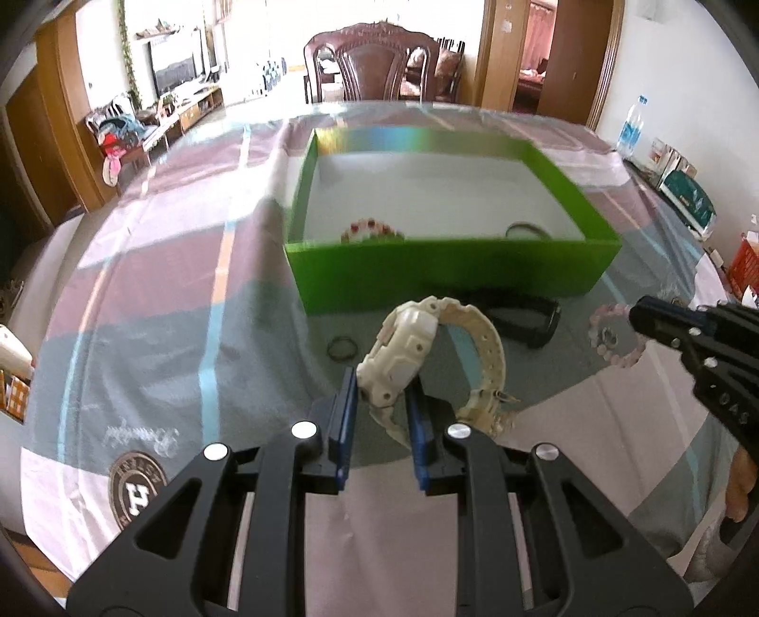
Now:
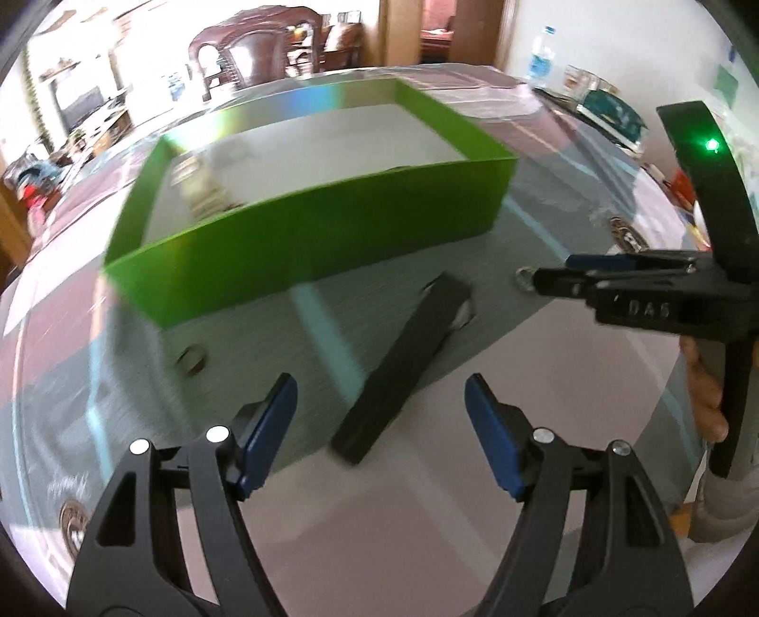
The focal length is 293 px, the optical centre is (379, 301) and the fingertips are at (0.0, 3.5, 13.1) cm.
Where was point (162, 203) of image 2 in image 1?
[313, 201]
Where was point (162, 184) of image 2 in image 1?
[312, 182]
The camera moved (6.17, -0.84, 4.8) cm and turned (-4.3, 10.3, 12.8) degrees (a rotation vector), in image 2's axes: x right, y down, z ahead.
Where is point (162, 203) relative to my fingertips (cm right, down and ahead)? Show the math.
Match in image 1: (313, 201)
Lens distortion: too large to triangulate
Depth ≈ 20.3 cm
Right of the camera ≈ -20.0 cm
Down from the camera ≈ -9.0 cm
Offset = (right, down, depth) − fingertips = (-20.0, -9.0, 20.3) − (0.0, 3.5, 13.1) = (-20.0, -12.5, 7.2) cm
Is that point where the fingertips would close? no
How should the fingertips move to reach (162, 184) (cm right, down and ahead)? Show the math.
Match in image 1: (312, 182)
Lens distortion: too large to triangulate
Depth ≈ 20.7 cm
Right of the camera ≈ -20.9 cm
Down from the camera ≈ -11.3 cm
Offset = (right, down, depth) − fingertips = (-20.9, -11.3, 20.7) − (0.0, 3.5, 13.1) = (-20.9, -14.8, 7.6) cm
Is that point where the fingertips would close? no
